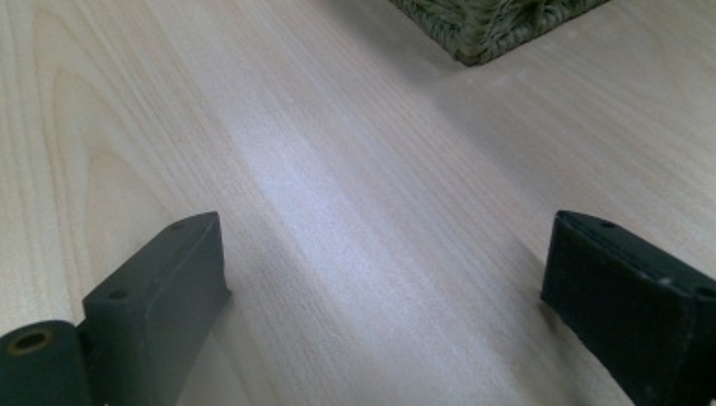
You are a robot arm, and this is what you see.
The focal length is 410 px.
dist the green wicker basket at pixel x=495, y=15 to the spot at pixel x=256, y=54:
3.2 inches
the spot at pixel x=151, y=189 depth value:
4.5 inches
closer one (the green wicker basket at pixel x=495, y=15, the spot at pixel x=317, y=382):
The spot at pixel x=317, y=382
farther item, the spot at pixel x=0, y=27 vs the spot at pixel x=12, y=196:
The spot at pixel x=0, y=27
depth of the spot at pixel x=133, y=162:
4.7 inches
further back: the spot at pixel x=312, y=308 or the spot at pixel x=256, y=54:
The spot at pixel x=256, y=54
